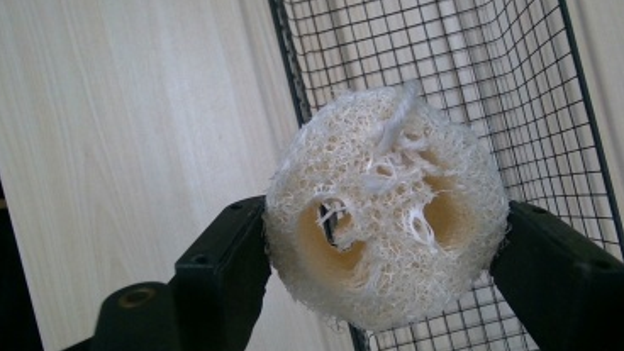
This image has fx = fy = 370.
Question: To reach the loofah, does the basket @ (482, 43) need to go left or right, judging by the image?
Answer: Left

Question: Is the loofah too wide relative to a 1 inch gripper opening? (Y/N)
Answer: Y

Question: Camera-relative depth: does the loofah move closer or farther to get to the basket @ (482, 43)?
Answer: Farther

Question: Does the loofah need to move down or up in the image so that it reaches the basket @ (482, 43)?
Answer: Up

